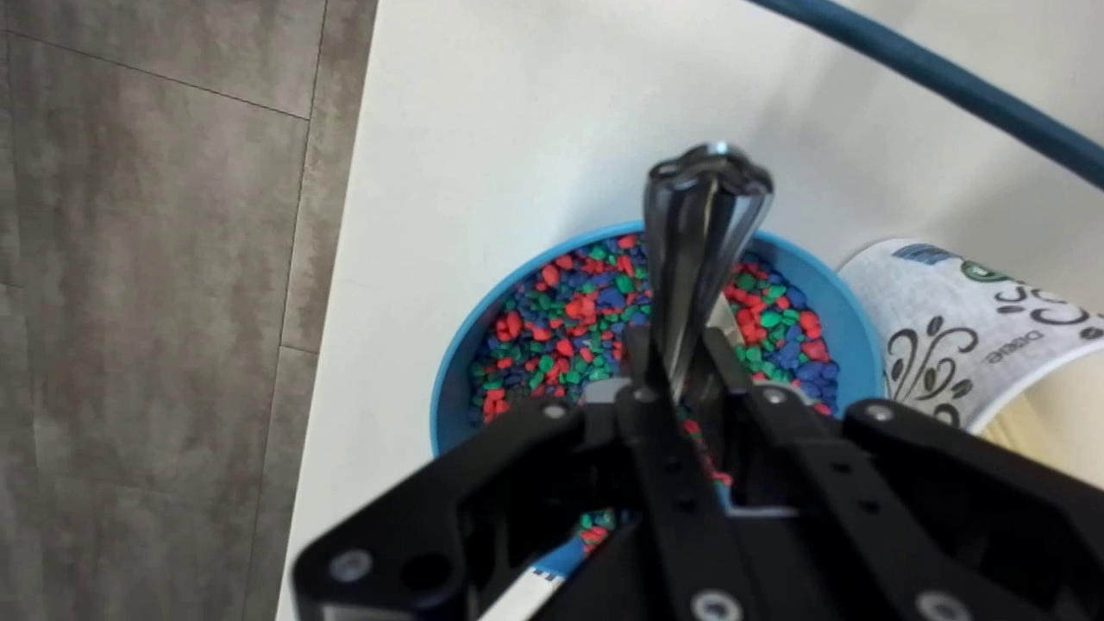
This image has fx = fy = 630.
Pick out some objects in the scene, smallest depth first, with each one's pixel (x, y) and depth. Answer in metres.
- white patterned paper cup: [961, 338], 0.211 m
- blue bowl: [850, 340], 0.240 m

